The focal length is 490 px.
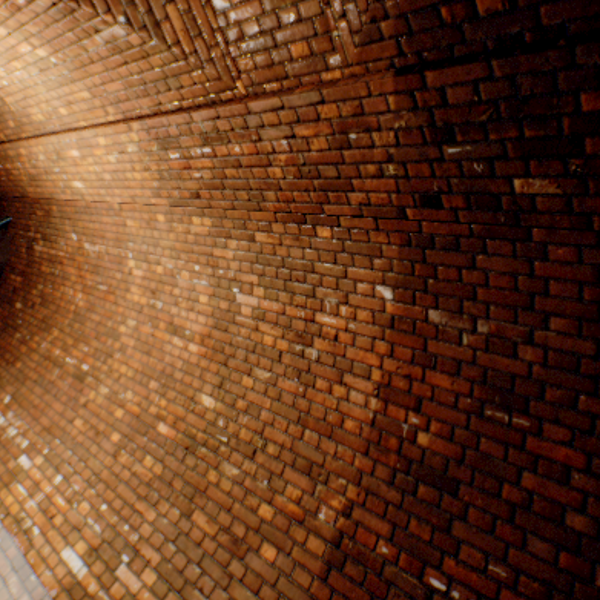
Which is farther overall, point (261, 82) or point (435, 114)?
point (261, 82)

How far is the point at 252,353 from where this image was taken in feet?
13.7

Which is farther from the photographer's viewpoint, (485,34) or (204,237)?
(204,237)

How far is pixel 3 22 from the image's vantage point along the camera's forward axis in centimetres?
353

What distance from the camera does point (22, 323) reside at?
7.56m

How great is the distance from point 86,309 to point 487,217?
17.7 feet

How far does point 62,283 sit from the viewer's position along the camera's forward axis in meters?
7.00

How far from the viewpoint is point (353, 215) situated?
2.97 meters

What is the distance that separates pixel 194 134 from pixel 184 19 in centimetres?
81

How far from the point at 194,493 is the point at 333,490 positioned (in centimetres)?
128

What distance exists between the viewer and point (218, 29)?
281 centimetres

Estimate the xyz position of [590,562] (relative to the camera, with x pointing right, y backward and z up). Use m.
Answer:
(1.36, -2.42, -1.20)

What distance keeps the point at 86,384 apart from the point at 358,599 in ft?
12.8

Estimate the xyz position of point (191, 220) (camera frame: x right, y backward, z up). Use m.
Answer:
(-1.00, -4.52, 0.76)

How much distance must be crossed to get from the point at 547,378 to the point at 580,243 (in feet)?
2.43

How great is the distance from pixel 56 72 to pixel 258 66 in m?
2.32

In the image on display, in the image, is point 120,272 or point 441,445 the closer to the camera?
point 441,445

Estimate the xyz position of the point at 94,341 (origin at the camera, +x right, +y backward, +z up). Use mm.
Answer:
(-2409, -6047, -439)

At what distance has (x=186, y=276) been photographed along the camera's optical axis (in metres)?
4.84

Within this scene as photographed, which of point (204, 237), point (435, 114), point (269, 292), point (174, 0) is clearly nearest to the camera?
point (435, 114)

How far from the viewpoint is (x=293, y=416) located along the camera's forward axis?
12.4 ft

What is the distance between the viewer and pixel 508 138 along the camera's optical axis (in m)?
2.02

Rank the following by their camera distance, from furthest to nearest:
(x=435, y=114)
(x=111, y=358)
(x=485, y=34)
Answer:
1. (x=111, y=358)
2. (x=435, y=114)
3. (x=485, y=34)
